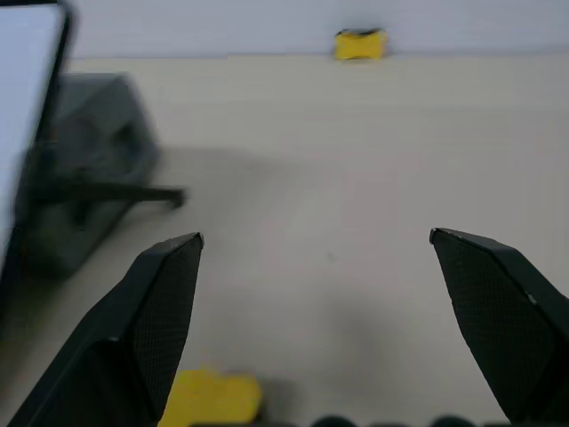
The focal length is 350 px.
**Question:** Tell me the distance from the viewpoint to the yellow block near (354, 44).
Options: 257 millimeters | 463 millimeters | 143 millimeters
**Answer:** 463 millimeters

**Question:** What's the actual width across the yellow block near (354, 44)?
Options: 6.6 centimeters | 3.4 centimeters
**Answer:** 3.4 centimeters

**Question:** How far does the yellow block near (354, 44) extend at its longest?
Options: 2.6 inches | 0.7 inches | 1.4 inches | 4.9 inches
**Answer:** 2.6 inches

